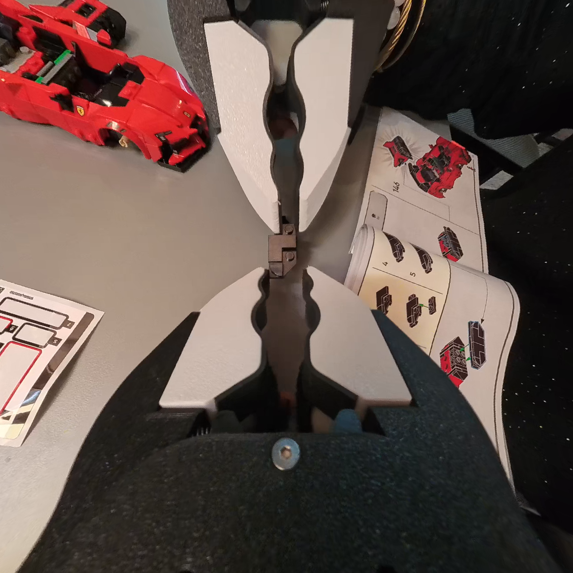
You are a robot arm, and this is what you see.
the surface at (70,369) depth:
120 millimetres
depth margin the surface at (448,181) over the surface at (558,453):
82 millimetres
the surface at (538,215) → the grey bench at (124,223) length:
312 millimetres
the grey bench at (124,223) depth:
152 millimetres
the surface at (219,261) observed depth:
159 millimetres
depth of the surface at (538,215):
196 millimetres
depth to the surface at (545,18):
202 millimetres
